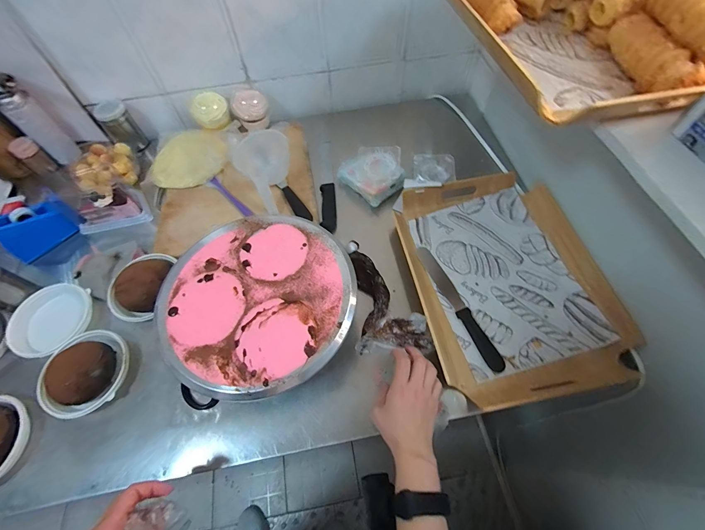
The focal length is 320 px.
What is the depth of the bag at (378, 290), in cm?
56.8
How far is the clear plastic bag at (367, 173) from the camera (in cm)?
72.8
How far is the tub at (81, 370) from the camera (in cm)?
52.6
